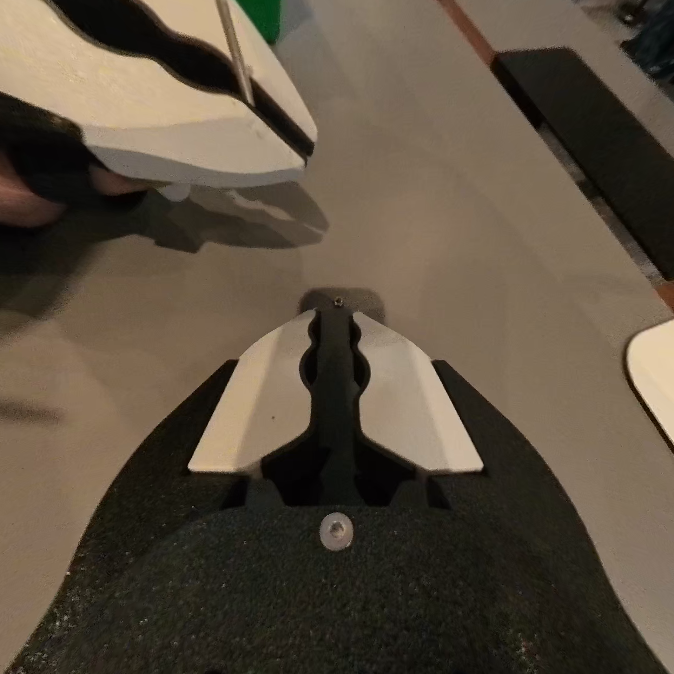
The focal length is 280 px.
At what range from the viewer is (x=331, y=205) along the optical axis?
0.18 meters

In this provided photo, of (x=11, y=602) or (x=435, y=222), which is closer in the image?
(x=11, y=602)

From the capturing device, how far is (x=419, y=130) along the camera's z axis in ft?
0.72

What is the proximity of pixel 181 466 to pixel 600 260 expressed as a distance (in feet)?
0.88

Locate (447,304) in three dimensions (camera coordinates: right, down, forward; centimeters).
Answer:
(6.6, -2.0, 17.0)

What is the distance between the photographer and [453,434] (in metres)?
0.07

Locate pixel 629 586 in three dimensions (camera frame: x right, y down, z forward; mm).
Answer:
(135, 115, 130)

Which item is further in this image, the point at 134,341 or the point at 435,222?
the point at 435,222

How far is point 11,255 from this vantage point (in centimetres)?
14.8

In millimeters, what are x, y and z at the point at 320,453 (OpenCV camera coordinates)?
(-8, 55, 134)

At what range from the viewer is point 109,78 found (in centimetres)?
7.0

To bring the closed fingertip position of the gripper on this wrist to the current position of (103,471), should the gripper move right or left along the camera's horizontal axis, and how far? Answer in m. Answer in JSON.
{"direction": "left", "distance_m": 0.100}

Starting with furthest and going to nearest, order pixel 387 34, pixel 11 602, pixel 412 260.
pixel 387 34, pixel 412 260, pixel 11 602

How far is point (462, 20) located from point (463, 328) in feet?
1.11

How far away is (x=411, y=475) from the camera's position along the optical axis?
63 mm

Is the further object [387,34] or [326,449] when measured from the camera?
[387,34]

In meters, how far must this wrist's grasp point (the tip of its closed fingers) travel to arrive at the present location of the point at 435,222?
0.11

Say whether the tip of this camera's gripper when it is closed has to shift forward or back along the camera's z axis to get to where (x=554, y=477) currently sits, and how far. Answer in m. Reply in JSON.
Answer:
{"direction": "back", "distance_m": 0.082}

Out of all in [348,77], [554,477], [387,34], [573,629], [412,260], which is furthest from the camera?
[387,34]

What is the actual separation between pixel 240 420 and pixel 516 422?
146mm

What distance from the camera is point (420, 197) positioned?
0.647 ft

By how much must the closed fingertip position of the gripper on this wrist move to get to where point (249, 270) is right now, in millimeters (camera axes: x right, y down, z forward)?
(-50, -28, 19)

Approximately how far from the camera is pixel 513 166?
0.719ft

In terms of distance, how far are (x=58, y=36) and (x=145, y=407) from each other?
0.409 ft

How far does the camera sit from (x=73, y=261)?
151 mm

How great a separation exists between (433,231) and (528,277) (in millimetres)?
68

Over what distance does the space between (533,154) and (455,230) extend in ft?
0.37
